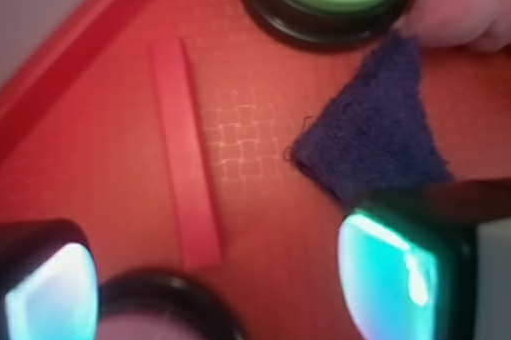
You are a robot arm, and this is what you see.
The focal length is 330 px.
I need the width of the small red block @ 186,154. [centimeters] Approx. 1.4 cm.
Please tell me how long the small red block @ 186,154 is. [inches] Approx. 3.6 in.
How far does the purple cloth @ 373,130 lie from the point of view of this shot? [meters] Approx. 0.139 m.
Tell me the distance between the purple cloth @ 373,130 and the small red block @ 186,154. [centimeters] Approx. 8.0 cm.
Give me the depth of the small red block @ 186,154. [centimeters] Approx. 13.0 cm.
